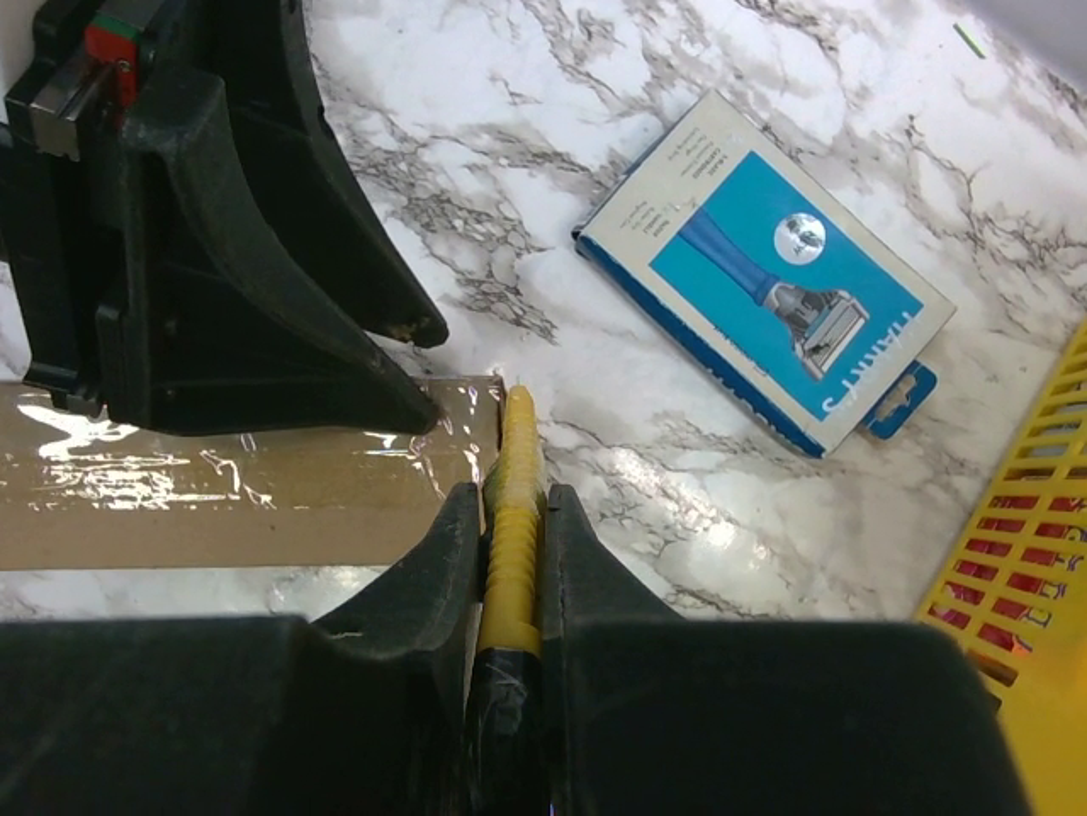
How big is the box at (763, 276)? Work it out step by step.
Physical span ~ 21.5 cm
Edges: (637, 161), (912, 412)
Span in the image = sqrt((912 - 637)**2 + (412 - 161)**2) = 372 px
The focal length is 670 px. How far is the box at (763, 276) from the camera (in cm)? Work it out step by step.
Depth = focal length * physical span / span in the image = 670 * 21.5 / 372 = 38.7 cm
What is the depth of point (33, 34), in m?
0.109
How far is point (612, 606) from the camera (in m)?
0.081
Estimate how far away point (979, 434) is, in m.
0.408
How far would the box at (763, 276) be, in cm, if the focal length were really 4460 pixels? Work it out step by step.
Depth = focal length * physical span / span in the image = 4460 * 21.5 / 372 = 257.8 cm
